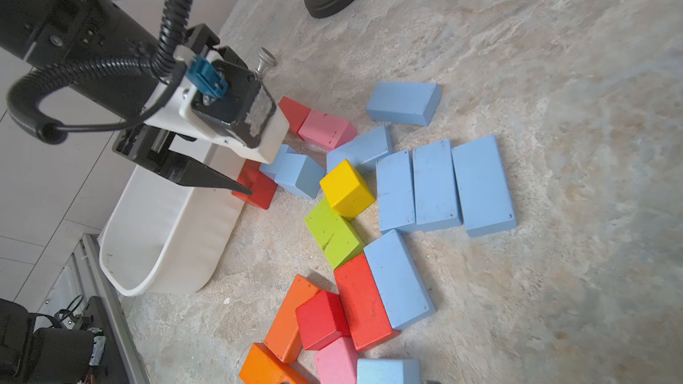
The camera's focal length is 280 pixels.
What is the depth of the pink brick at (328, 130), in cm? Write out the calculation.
True size: about 3.3 cm
Edge pixels: (321, 146), (335, 115)
Apparent size = sqrt((335 - 321)^2 + (146 - 115)^2) = 34 px
Depth = focal length * true size / apparent size = 280 * 3.3 / 34 = 27.2 cm
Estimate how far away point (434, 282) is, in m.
0.198
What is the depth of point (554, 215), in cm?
17.4
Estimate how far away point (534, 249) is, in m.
0.174
